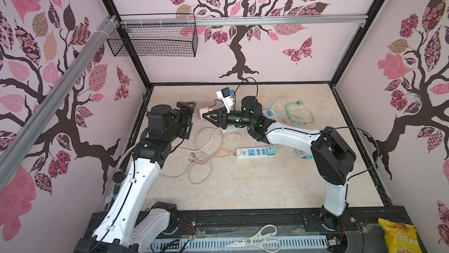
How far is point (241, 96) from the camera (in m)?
1.169
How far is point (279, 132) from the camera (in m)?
0.619
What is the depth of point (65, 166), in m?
0.660
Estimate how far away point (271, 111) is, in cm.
106.7
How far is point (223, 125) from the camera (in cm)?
71.7
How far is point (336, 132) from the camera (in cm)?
52.7
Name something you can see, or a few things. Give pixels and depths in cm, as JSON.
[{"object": "aluminium frame bar", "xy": [104, 30], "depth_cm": 81.1}, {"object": "white handled scissors", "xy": [263, 238], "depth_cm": 71.9}, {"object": "black wire basket", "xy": [172, 35], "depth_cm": 96.8}, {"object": "white slotted cable duct", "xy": [203, 245], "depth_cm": 71.2}, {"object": "black mounting rail", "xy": [301, 222], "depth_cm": 75.9}, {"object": "yellow snack bag", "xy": [400, 239], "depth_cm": 67.9}]
